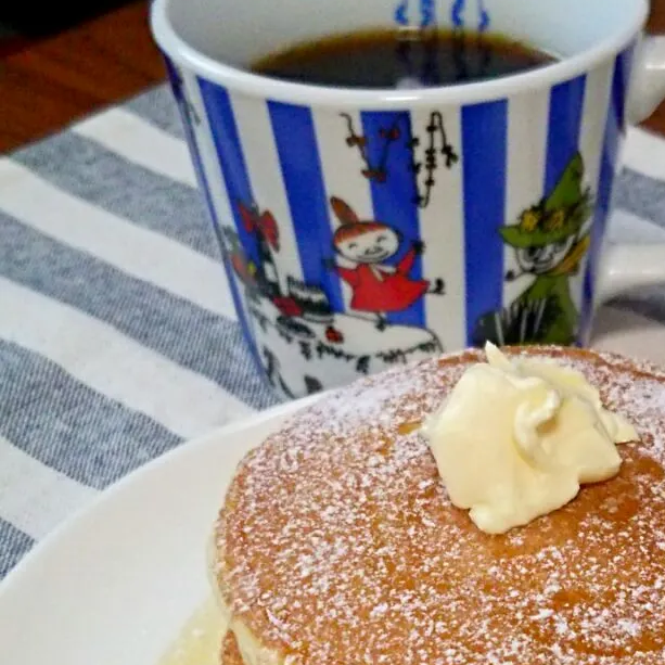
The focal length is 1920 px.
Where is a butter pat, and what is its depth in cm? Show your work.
Position in the image: (521, 438)
Endpoints: (434, 457), (623, 418)
Apparent span = √((623 − 434)² + (457 − 418)²) = 193 px
Real span ≈ 2.9 cm
Distance from the camera = focal length × real span ÷ apparent span = 1920 × 2.9 ÷ 193 = 28.8 cm
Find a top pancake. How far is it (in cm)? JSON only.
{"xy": [559, 593], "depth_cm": 27.6}
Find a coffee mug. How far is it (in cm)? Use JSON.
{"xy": [447, 155], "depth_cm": 35.9}
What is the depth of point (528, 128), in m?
0.362
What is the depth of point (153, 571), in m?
0.335
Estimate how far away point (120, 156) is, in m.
0.509
